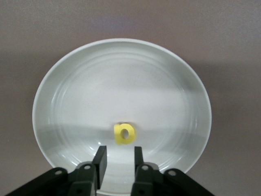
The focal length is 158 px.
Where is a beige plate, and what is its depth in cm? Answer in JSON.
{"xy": [122, 53], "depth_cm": 16.1}
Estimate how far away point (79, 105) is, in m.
0.19
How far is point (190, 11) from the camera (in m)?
0.16
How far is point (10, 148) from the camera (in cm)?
21.4
